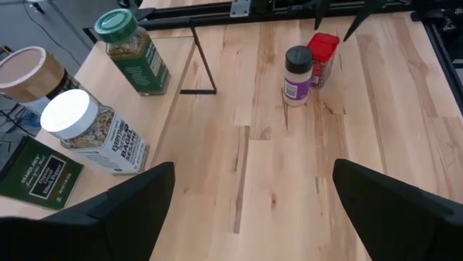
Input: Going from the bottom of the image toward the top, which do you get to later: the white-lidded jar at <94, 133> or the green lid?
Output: The green lid
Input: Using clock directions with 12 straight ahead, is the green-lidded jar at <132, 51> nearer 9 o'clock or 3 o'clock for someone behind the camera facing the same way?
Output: 9 o'clock
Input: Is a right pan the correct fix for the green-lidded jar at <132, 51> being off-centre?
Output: No
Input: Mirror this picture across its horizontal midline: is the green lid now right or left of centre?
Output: Left
